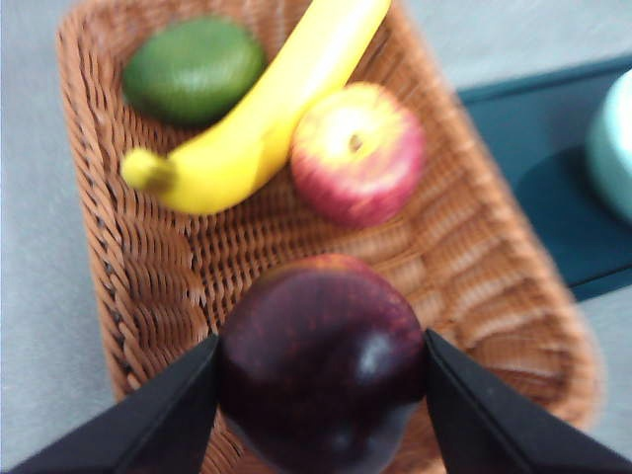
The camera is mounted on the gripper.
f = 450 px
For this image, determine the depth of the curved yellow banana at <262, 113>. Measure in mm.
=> 237mm
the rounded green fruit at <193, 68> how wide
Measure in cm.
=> 7.2cm
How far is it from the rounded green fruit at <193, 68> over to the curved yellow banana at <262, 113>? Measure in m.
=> 0.045m
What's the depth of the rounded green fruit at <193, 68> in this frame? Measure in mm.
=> 240mm
